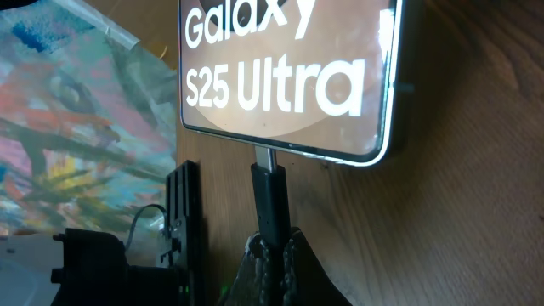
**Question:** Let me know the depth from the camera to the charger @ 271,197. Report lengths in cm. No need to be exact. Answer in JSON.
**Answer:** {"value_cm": 8}

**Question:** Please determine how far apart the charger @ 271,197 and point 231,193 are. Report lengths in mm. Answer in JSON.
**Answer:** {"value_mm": 318}

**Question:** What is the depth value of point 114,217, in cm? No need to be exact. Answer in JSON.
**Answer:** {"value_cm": 126}

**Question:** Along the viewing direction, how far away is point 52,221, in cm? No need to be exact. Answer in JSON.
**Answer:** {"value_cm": 118}

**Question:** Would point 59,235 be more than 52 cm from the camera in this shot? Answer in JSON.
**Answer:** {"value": false}

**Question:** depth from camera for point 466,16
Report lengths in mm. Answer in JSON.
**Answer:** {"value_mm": 272}

